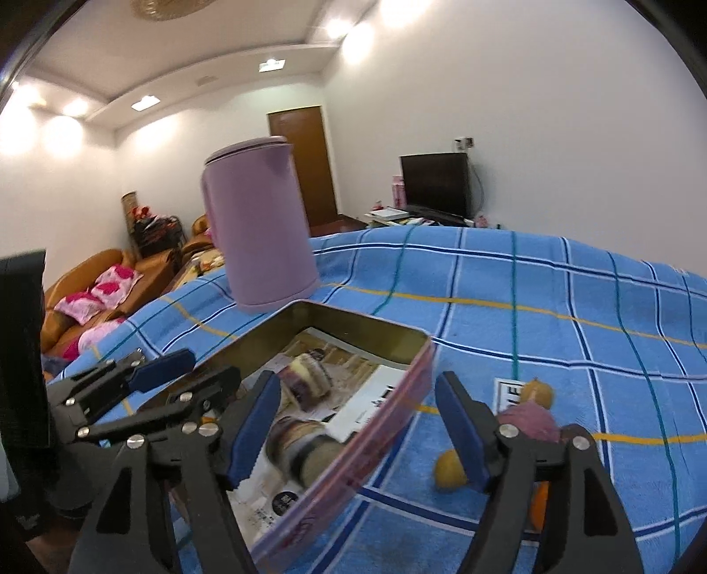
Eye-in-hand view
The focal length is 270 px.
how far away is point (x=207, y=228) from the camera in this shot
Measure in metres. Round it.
Approx. 3.3m
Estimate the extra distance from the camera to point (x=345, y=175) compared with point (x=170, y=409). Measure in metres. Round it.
Approx. 3.6m
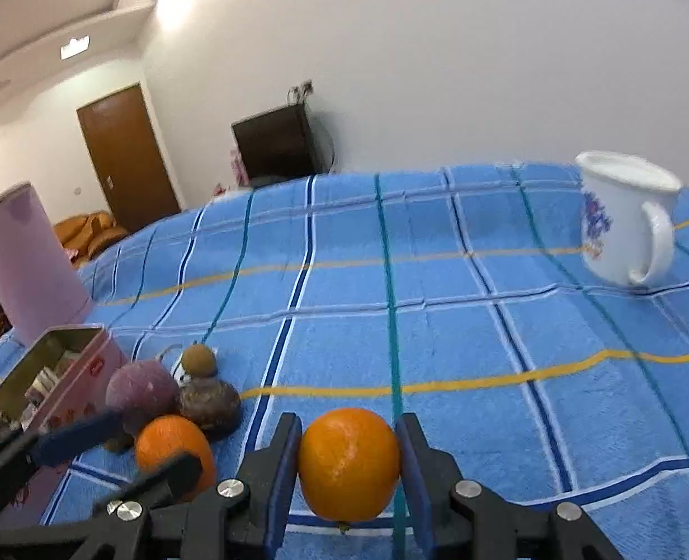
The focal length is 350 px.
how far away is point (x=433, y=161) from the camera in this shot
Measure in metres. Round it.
Approx. 1.4m
